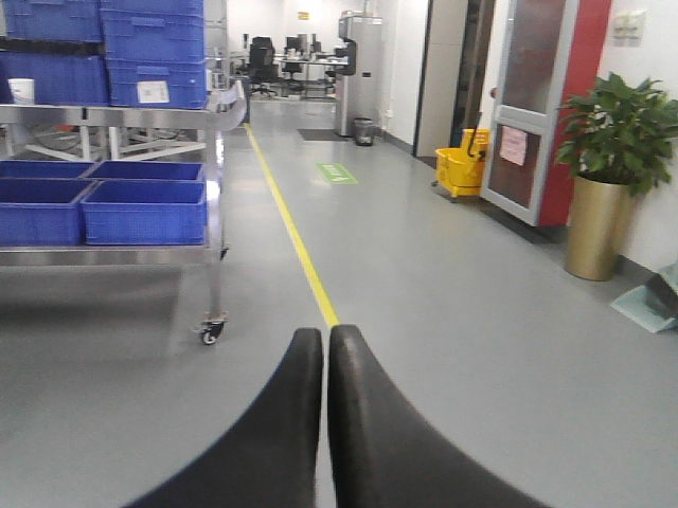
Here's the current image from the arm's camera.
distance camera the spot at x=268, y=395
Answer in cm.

9 centimetres, roughly.

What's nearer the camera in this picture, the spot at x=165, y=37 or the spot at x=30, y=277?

It's the spot at x=165, y=37.

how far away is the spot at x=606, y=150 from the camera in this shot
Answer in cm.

Depth: 253 centimetres.

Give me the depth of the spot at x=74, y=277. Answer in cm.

242 centimetres.

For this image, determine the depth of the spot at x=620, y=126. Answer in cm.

Estimated at 251 centimetres.

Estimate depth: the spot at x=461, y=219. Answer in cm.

Around 358 centimetres.

